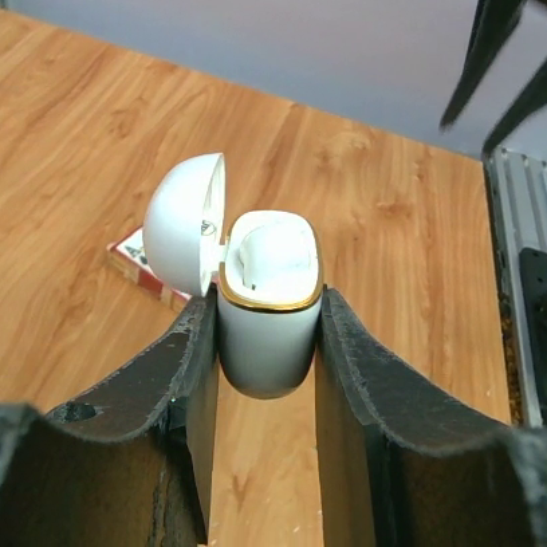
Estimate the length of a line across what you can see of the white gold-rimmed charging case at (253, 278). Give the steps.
Physical size ≈ 5.0 cm
Opposite edges: (176, 167), (310, 361)
Size in pixels = √((310 − 176)² + (361 − 167)²) = 236 px
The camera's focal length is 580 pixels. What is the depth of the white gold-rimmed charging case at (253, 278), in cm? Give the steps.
Distance = focal length × physical size / size in pixels = 580 × 5.0 / 236 = 12.3 cm
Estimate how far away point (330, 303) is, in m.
0.131
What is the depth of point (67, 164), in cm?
57.3
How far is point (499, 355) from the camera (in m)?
0.524
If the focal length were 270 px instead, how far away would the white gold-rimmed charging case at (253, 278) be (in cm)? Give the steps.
Distance = focal length × physical size / size in pixels = 270 × 5.0 / 236 = 5.7 cm
